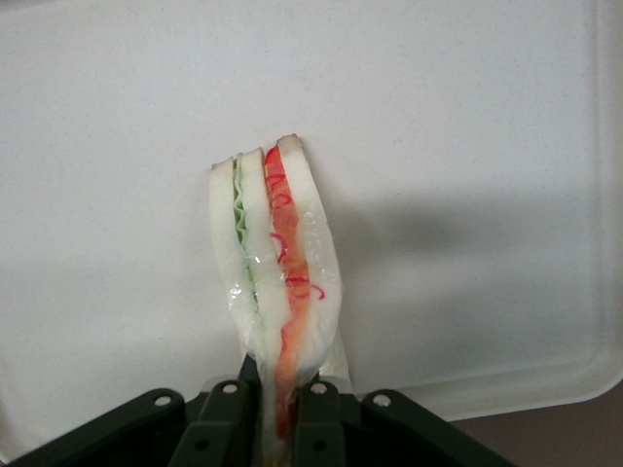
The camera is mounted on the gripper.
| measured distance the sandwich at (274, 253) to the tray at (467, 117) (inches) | 5 |
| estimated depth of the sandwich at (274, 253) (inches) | 6 |
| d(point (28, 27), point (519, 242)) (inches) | 11 |
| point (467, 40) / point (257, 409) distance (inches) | 7 |
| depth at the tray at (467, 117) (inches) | 7 |
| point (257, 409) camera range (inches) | 5 |
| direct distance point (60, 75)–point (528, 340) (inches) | 11 |
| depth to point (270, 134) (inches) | 8 |
